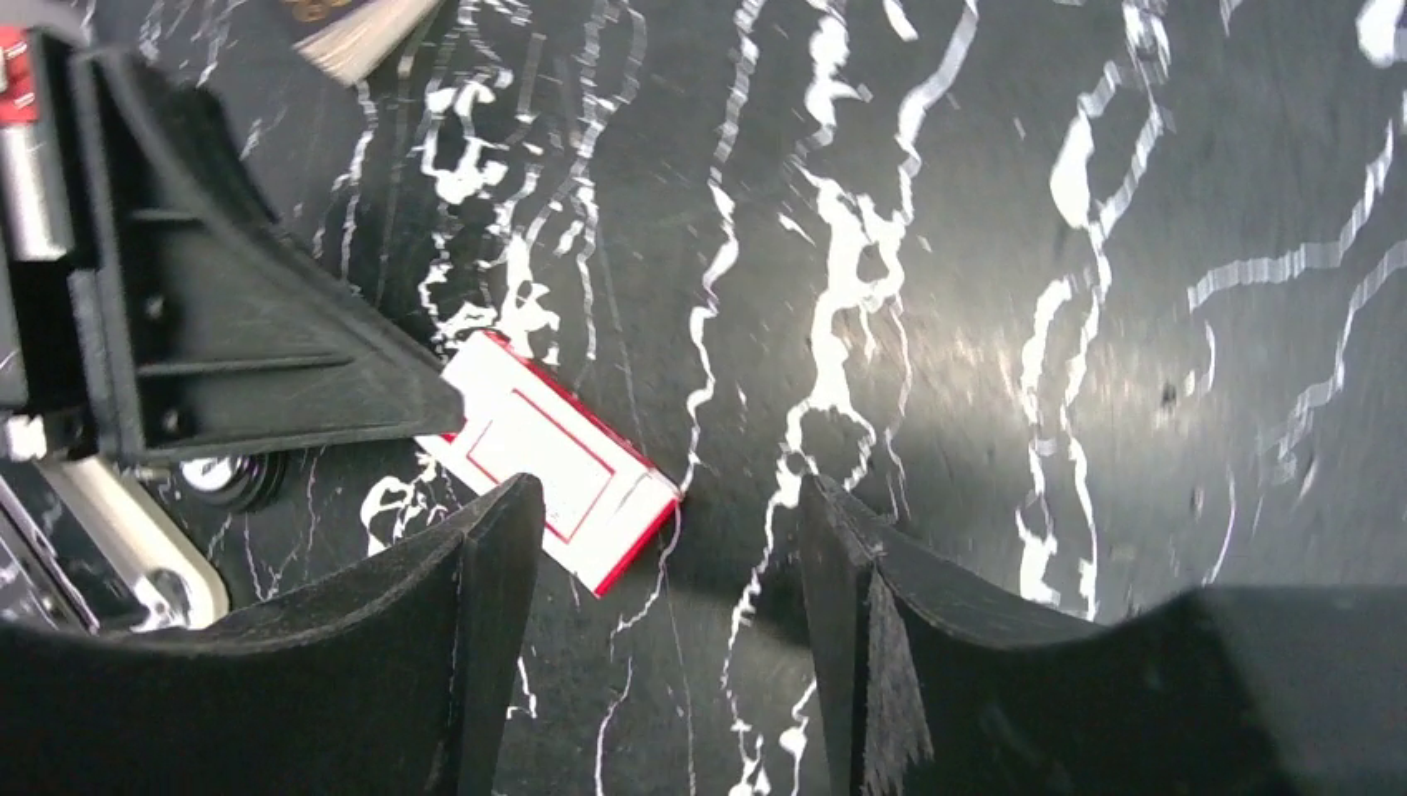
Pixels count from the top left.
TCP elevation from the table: 0.06 metres.
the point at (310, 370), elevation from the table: 0.04 metres.
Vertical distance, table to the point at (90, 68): 0.08 metres.
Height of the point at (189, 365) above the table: 0.06 metres.
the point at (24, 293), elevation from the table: 0.09 metres.
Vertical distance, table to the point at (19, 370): 0.09 metres.
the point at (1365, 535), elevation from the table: 0.00 metres.
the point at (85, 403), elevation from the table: 0.07 metres.
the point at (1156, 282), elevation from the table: 0.00 metres.
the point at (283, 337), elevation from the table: 0.04 metres.
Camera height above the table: 0.20 metres.
